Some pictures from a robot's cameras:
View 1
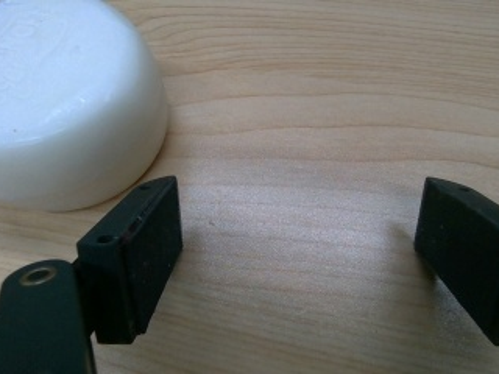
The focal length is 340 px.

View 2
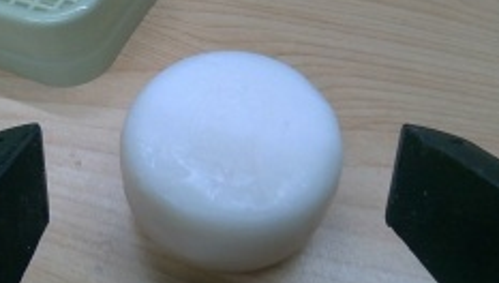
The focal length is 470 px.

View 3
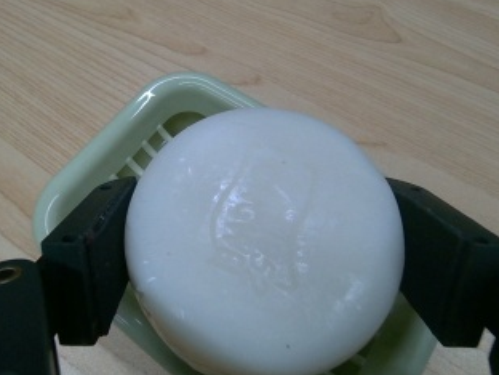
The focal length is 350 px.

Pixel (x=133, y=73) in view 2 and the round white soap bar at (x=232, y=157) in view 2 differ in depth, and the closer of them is the round white soap bar at (x=232, y=157) in view 2.
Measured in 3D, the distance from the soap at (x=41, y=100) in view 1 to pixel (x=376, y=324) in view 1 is 106 millimetres.
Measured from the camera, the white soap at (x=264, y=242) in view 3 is 72 millimetres away.
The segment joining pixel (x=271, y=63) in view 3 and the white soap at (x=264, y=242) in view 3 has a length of 127 millimetres.
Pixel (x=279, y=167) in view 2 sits 128 millimetres from the camera.
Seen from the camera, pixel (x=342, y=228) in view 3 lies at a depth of 74 millimetres.
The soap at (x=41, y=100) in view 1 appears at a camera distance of 88 millimetres.
